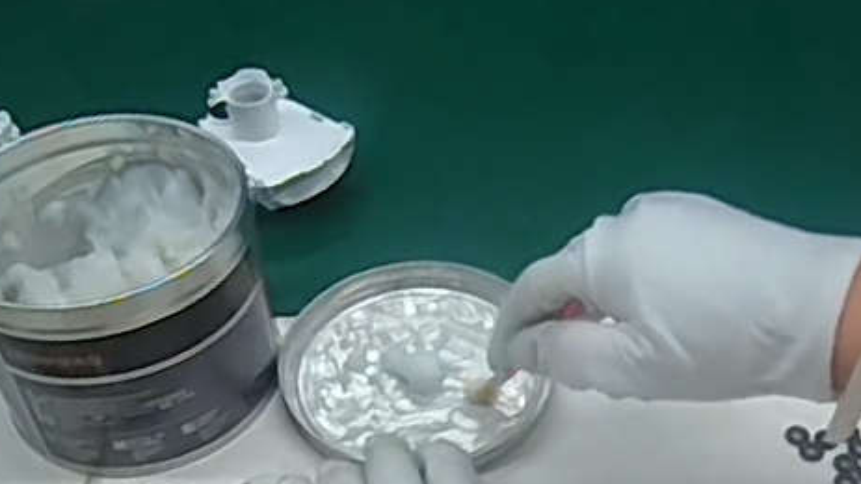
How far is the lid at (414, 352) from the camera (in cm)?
50.3
